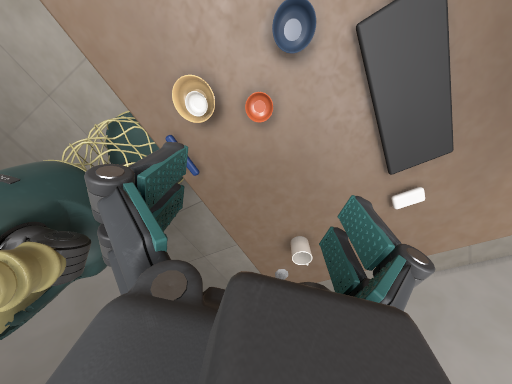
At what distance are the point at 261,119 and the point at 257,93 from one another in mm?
70

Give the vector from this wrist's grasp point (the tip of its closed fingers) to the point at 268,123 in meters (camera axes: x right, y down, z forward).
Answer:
(0.035, -0.221, 0.446)

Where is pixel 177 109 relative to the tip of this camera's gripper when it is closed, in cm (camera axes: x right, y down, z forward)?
(-22.9, -24.2, 39.6)

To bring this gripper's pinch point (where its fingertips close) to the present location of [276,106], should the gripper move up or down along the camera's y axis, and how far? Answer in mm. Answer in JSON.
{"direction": "up", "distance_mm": 262}

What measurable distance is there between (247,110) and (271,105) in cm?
7.0

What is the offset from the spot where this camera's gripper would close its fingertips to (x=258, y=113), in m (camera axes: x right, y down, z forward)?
(0.003, -0.243, 0.426)

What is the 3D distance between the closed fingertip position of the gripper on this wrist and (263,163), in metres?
0.528

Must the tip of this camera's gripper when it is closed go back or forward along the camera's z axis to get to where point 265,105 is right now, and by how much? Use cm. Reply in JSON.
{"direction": "forward", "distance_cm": 41.4}

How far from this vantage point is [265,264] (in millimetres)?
927

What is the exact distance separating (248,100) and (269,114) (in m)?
0.071

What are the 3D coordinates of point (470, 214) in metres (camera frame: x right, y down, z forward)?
(0.805, 0.084, 0.699)

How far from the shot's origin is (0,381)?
4.323 ft

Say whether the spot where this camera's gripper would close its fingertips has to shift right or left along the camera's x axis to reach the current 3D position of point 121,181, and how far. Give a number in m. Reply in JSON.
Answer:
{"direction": "left", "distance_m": 0.056}

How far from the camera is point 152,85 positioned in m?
0.550

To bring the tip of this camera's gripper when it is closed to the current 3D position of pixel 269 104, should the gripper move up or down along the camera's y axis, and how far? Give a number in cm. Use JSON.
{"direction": "up", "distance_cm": 26.1}

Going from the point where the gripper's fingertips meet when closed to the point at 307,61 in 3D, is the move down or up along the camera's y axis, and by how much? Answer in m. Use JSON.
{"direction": "up", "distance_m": 0.353}

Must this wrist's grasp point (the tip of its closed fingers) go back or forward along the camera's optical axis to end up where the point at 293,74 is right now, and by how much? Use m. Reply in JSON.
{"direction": "forward", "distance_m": 0.376}

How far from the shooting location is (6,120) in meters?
1.409

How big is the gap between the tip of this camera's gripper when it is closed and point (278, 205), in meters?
0.611

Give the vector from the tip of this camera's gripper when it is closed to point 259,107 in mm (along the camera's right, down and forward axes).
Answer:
(6, -258, 418)
